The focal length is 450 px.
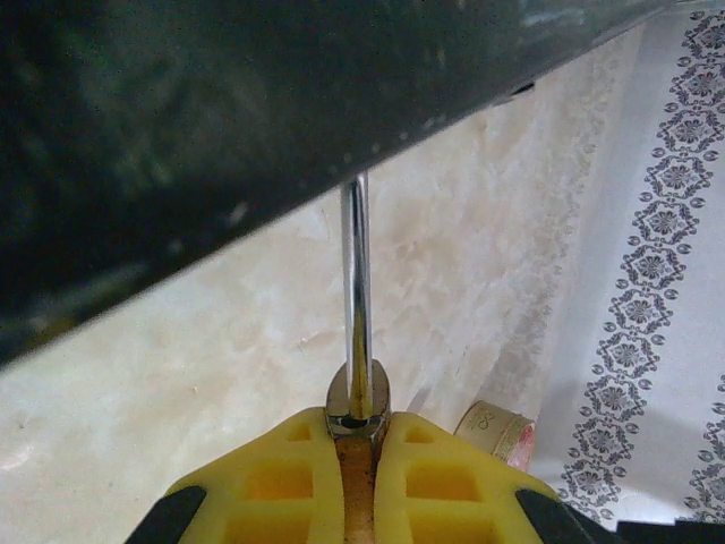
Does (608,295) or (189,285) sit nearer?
(189,285)

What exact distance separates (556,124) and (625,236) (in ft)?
1.085

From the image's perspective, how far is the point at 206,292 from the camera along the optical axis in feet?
0.413

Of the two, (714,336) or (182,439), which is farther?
(714,336)

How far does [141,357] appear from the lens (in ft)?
0.375

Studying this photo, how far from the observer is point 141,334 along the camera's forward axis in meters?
0.113

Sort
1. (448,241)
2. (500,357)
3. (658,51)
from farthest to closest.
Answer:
1. (658,51)
2. (500,357)
3. (448,241)

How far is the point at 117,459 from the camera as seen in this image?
0.116m

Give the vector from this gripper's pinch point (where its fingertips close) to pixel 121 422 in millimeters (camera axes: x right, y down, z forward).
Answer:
(-61, 4, 20)

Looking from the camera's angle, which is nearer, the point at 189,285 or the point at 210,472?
the point at 210,472

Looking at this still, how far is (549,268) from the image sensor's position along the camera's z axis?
436 millimetres

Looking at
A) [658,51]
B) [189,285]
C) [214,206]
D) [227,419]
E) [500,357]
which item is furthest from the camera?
[658,51]

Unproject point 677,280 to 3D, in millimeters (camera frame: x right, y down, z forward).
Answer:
(409, 6, 559)

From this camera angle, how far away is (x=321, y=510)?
58 millimetres

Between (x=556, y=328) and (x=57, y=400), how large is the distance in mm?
529

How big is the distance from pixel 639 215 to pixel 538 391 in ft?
0.904

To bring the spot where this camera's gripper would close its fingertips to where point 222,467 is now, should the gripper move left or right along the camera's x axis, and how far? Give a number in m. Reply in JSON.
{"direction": "left", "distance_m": 0.021}

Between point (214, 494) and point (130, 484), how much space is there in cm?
7.7

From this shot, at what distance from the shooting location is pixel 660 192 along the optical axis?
1.897ft

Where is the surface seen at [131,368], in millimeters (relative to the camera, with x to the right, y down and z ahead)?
(-57, 24, 113)

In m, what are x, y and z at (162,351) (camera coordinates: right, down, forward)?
(-0.052, 0.020, 0.119)

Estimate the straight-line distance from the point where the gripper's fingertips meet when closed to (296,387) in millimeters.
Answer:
77

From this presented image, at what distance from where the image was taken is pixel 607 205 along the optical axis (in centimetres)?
61.2

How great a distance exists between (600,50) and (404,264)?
1.120 ft

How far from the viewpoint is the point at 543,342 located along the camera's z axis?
49.0 centimetres

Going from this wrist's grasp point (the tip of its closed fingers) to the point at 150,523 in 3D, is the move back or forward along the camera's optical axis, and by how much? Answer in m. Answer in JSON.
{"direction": "back", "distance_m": 0.039}

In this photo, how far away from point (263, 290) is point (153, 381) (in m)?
0.042
